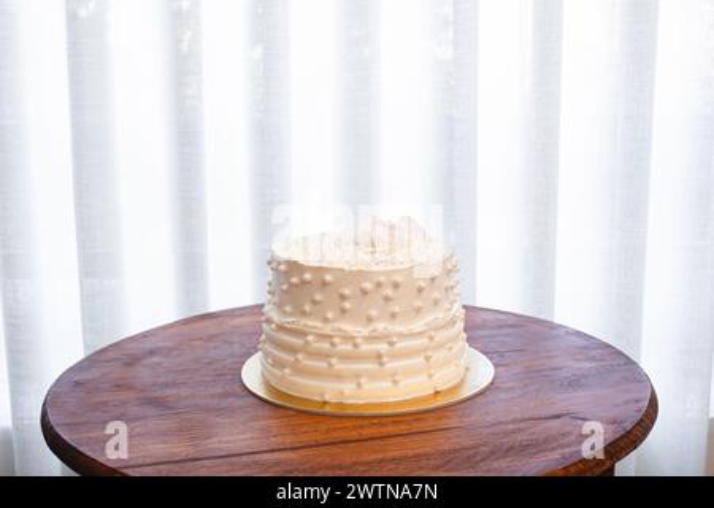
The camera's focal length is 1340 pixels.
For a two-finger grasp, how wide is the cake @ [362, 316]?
19 cm

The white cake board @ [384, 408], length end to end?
Maybe 24 cm.

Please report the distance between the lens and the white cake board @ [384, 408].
About 127 cm.

